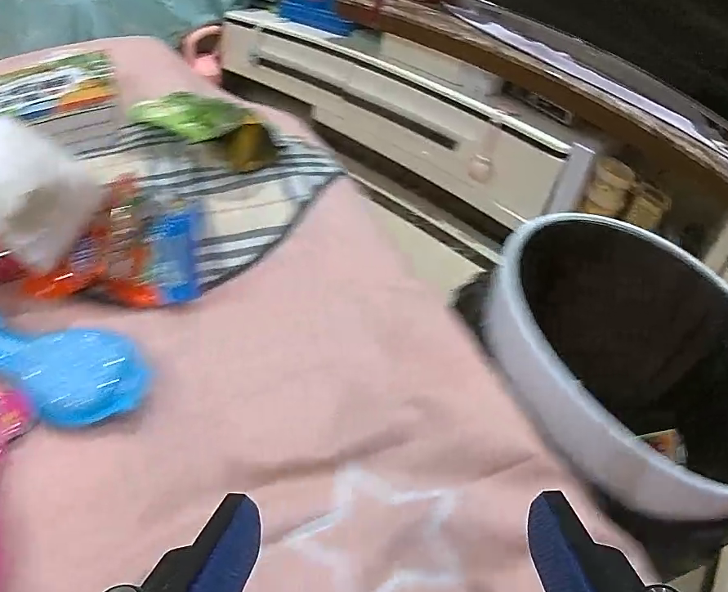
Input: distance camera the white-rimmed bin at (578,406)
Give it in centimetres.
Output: About 17.6 cm.
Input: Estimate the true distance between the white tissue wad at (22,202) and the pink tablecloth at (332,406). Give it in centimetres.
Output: Somewhere around 16.2 cm.
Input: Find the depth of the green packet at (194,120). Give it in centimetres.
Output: Approximately 30.8 cm.
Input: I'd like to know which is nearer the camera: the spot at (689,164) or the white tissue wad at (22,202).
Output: The nearer one is the white tissue wad at (22,202).
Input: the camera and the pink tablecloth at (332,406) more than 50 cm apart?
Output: no
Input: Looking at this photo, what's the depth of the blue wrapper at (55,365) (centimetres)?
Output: Approximately 16.9 cm.
